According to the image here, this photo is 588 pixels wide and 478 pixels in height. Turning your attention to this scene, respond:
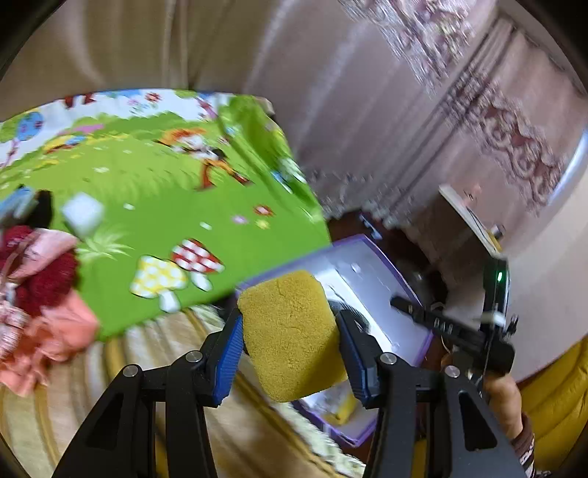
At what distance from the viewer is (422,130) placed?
3.973ft

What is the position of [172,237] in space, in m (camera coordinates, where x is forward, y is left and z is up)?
(0.262, 0.151, 0.022)

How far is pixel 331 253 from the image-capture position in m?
0.40

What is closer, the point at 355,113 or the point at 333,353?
the point at 333,353

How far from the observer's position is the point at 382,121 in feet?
2.69

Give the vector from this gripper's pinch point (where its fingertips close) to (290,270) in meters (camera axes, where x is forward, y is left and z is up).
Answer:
(0.181, 0.000, 0.013)

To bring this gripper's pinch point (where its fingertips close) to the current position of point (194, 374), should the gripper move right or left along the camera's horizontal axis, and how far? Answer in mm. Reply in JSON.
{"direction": "left", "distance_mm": 34}

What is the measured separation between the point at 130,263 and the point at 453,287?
1.97m

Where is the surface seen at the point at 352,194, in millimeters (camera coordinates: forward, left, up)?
(1333, -383, 367)

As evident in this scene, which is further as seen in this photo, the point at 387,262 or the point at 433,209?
the point at 433,209

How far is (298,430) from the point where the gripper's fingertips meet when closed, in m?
0.10

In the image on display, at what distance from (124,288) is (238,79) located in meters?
0.66

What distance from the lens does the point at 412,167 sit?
4.616ft

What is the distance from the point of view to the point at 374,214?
5.871 ft

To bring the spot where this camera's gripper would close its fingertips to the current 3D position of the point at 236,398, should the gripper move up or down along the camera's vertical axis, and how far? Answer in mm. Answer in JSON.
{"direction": "down", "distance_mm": 69}

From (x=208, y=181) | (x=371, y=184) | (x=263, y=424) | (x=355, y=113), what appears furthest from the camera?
(x=371, y=184)

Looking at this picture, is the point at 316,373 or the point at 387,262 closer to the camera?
the point at 316,373

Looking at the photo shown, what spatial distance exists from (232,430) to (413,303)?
214 mm

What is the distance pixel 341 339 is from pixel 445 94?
1741 mm

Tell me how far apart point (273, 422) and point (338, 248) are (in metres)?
0.32

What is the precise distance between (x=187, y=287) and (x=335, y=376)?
19.0 cm

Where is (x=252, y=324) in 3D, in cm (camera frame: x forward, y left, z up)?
(11.4, 2.0, -3.7)

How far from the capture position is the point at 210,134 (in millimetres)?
471

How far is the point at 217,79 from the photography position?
50.8 cm

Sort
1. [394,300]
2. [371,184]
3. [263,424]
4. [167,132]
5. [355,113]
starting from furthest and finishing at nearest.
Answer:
1. [371,184]
2. [355,113]
3. [167,132]
4. [394,300]
5. [263,424]

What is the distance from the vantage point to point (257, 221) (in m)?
0.35

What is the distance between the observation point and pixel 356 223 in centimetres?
171.0
